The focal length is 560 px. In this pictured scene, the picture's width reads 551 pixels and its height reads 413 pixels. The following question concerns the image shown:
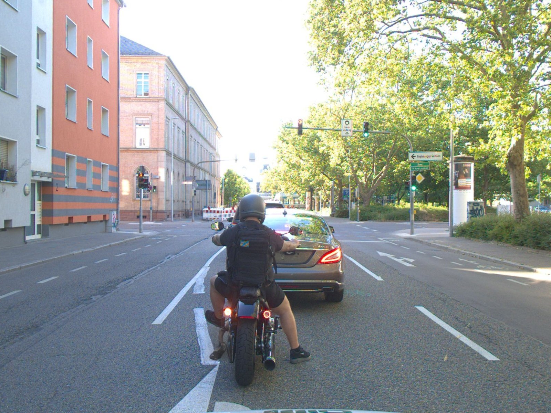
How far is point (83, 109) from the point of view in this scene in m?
25.3

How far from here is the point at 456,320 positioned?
7.61 m

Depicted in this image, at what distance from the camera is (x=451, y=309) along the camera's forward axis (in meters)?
8.31

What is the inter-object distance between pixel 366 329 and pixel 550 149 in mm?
23039

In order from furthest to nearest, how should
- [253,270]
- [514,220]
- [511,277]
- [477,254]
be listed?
[514,220] > [477,254] > [511,277] > [253,270]

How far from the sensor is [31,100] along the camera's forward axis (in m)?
19.8

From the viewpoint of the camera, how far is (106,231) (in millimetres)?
29613

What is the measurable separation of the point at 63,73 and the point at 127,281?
1431 centimetres

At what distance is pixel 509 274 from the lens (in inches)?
521

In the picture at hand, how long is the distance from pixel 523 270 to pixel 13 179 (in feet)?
51.3

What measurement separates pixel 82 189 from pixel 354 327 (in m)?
20.8

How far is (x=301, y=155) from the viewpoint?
76306 millimetres

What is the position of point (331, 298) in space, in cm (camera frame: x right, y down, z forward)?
(89, 139, 879)

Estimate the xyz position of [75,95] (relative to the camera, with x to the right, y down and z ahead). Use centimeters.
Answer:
(-879, -466, 2446)

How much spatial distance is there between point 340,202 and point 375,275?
65391 millimetres

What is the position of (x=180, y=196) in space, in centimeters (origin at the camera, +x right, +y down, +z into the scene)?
(-969, -102, 5711)

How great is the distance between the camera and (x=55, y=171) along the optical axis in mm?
22007

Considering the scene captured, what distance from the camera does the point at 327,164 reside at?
69.9m

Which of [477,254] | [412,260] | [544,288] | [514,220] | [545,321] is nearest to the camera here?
[545,321]

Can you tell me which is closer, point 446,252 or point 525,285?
point 525,285

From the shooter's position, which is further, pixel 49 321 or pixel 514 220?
pixel 514 220

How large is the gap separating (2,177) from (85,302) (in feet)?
34.1
